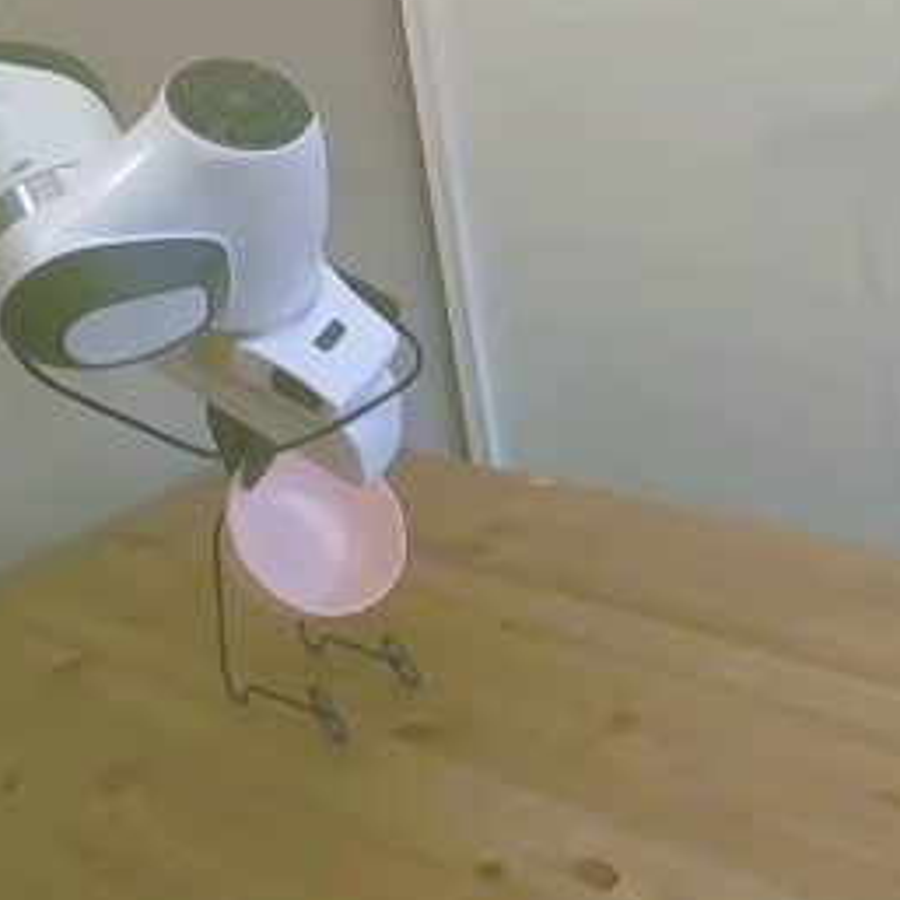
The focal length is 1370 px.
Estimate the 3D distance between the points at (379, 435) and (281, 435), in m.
0.07
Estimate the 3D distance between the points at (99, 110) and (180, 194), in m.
0.10
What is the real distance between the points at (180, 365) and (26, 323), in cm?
19.7
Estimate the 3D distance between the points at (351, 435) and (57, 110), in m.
0.23
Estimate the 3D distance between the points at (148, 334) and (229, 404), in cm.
17.0
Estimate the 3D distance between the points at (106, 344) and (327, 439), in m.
0.17
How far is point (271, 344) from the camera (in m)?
0.74
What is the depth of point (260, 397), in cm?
80.1
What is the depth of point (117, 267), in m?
0.63
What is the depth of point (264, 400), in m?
0.80
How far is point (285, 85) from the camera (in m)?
0.67
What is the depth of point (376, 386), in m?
0.78
